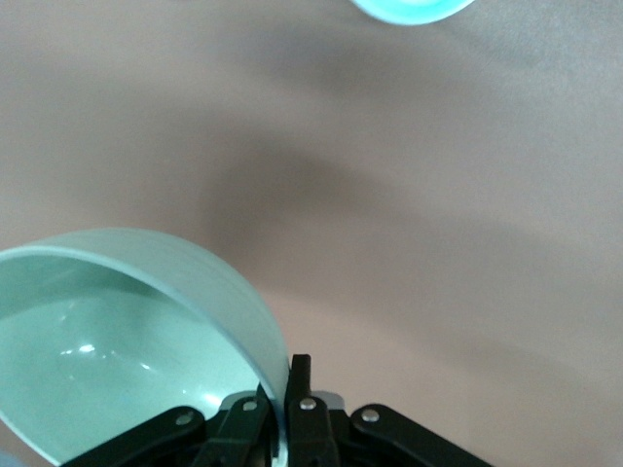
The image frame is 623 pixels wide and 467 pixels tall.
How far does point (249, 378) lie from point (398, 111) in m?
0.190

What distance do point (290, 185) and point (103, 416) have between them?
194 millimetres

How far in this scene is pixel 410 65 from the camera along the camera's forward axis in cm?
23.8

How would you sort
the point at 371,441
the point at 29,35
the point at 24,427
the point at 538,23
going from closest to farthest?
the point at 371,441 < the point at 24,427 < the point at 538,23 < the point at 29,35

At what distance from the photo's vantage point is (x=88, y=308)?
0.554ft

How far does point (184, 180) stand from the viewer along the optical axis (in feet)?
1.073

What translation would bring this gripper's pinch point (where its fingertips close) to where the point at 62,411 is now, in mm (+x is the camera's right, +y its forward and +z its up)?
(-100, 1, -18)

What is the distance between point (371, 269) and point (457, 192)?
0.093 metres

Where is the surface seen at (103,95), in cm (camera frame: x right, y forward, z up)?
(-17.6, 31.3, 11.7)

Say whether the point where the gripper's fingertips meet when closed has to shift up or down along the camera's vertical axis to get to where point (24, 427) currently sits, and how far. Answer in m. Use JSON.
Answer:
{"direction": "down", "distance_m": 0.019}

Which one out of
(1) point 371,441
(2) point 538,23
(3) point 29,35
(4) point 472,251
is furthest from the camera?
(3) point 29,35

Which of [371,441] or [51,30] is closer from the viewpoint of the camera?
[371,441]

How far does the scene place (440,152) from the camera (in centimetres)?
25.6

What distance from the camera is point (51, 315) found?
0.159 m

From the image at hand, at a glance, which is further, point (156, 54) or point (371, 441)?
point (156, 54)

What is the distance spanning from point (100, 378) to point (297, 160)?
0.623 feet

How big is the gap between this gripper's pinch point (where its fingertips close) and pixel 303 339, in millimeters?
210

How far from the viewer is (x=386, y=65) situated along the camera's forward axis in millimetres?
242

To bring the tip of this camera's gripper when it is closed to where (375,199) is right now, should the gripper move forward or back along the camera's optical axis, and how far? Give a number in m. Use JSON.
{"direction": "forward", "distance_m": 0.121}

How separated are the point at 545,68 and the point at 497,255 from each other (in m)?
0.127

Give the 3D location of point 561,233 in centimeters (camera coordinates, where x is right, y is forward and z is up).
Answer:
(17.0, 25.7, 0.1)

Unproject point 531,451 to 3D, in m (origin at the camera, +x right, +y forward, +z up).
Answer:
(0.206, 0.352, -0.205)

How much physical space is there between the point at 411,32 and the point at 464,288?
18.9 centimetres

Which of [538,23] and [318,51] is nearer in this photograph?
[538,23]

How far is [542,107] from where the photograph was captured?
0.745 ft

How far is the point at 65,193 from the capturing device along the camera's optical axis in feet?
1.235

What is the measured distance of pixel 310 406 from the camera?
11.5 cm
